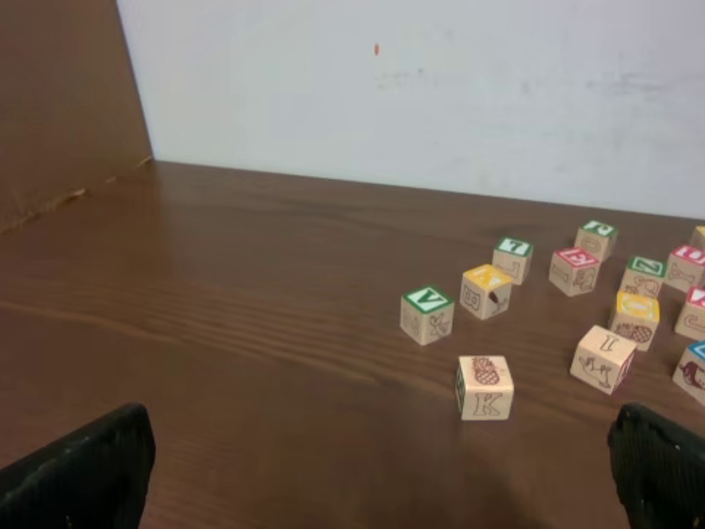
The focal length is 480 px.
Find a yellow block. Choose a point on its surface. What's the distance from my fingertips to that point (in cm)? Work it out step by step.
Where the fingertips would meet: at (373, 434), depth ≈ 9.5 cm
Yellow block: at (633, 306), depth ≈ 35.9 cm
Ahead = object depth − fingertip depth = 35.9 − 9.5 = 26.4 cm
Right of the fingertips ≈ 19.4 cm
Down from the fingertips ≈ -0.2 cm
Straight-line distance = √(ahead² + right² + down²) = √(26.4² + 19.4² + (-0.2)²) = 32.8 cm
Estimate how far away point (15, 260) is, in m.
0.47
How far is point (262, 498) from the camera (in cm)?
25.9
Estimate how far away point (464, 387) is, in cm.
29.2
